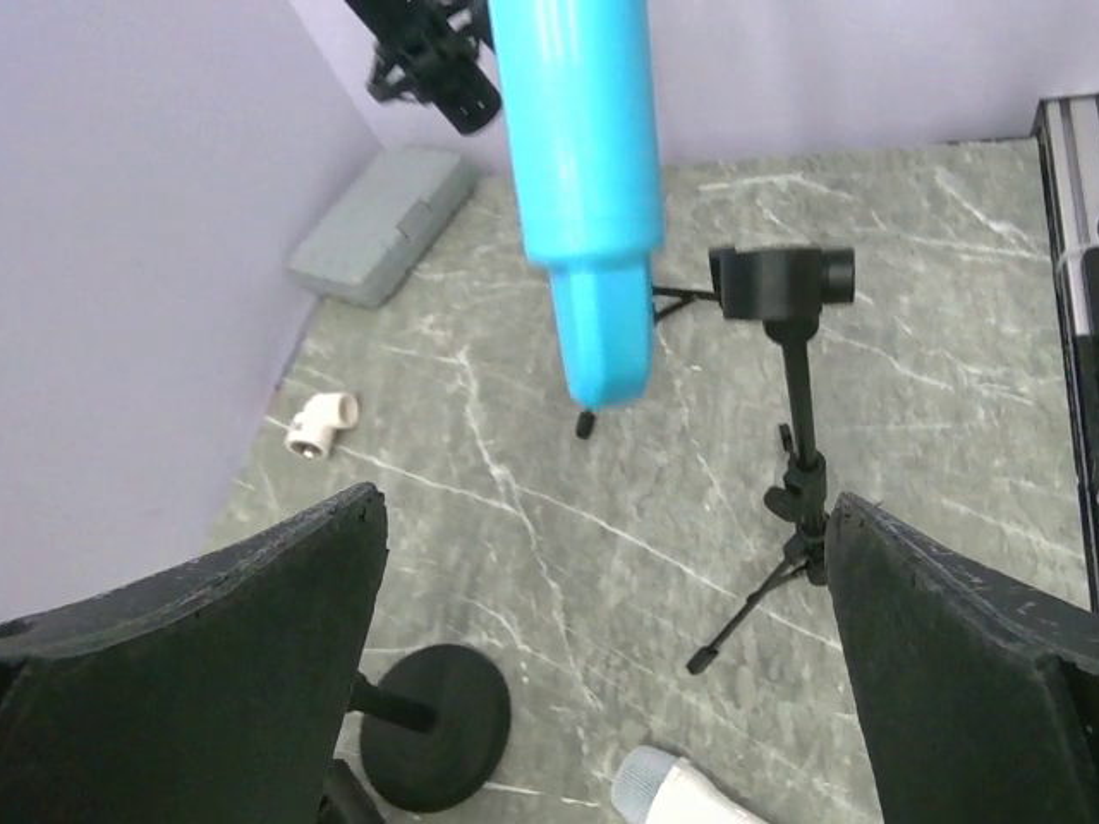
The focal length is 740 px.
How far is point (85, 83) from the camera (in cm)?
56.2
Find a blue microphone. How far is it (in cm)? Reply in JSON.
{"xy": [586, 189], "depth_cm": 15.3}
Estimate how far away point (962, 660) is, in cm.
8.7
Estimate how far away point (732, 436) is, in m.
0.585
